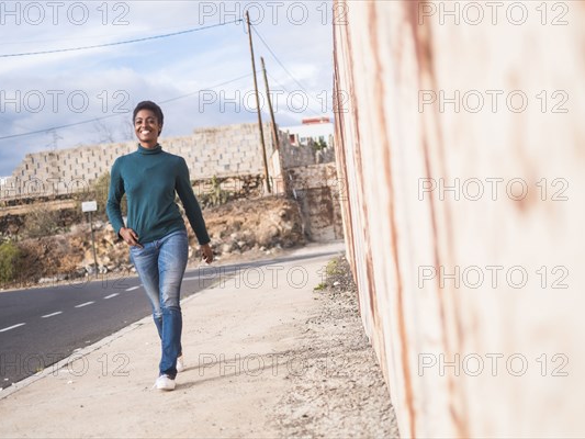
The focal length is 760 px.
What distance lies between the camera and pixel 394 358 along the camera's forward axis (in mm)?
2251

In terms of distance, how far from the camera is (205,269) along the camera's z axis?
19.7 m

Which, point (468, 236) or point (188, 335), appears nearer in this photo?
point (468, 236)

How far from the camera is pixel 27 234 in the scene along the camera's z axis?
29864 mm

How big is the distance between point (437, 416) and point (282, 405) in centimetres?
170

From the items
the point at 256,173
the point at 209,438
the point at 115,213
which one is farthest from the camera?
the point at 256,173

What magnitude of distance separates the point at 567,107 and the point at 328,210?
29910 millimetres

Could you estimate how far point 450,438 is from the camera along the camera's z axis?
165 cm

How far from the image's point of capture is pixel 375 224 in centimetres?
231

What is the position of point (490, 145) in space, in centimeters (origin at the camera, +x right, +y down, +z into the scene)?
(38, -14, 146)

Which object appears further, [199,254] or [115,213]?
[199,254]

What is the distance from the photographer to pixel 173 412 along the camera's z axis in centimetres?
349

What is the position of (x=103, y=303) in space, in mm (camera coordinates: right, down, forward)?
(-3026, 1346, 12221)

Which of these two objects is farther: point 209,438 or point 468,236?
point 209,438

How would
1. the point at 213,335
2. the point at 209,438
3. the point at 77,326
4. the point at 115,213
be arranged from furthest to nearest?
the point at 77,326, the point at 213,335, the point at 115,213, the point at 209,438

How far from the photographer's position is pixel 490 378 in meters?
1.49

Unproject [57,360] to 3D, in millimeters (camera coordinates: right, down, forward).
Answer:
(-1905, 1144, 6192)

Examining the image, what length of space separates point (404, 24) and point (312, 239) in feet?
96.2

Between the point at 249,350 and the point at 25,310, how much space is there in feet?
29.5

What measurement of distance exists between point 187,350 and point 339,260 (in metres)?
8.50

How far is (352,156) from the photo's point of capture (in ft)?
11.6

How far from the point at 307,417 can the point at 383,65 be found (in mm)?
1720

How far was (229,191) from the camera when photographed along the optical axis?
32.7 metres
